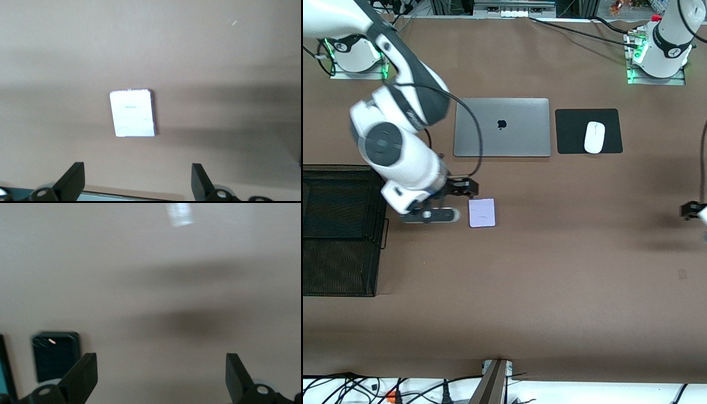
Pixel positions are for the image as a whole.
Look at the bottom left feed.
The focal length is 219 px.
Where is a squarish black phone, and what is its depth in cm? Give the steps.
Pixel: (54, 355)
Edges: (34, 358), (80, 351)
Size in the image = sqrt((80 - 34)**2 + (358 - 351)**2) = 47 px
Actual size ~ 7.5 cm
Distance from the camera = focal length * actual size / size in the image = 219 * 7.5 / 47 = 34.9 cm
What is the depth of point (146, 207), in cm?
29.1
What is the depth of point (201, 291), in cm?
30.5
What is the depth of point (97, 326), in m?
0.332
